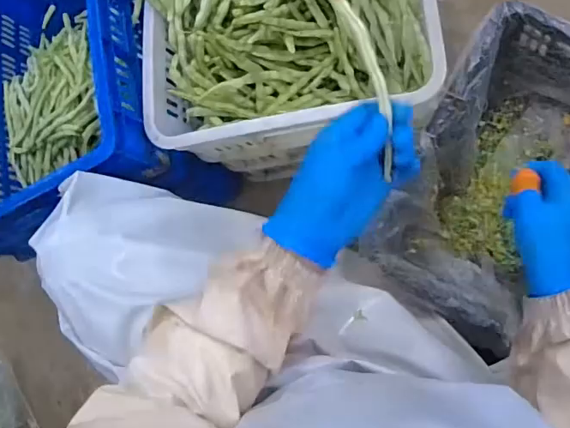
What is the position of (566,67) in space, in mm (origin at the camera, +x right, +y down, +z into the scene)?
(386, -200, 633)

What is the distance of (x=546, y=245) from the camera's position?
37.7cm

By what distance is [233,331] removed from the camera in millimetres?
371

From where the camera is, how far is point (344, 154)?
396mm

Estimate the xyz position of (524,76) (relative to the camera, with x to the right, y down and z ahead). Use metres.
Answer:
(0.351, -0.202, 0.703)

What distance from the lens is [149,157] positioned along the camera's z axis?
66.3cm

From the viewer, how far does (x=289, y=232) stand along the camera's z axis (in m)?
0.39

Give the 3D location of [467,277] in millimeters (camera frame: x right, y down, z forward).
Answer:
(242, 89, 678)

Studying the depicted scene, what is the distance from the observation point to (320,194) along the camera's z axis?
38.6 centimetres

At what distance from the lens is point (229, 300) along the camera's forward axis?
0.37m

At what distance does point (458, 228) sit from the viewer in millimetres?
766

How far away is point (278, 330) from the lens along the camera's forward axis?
38.6 cm
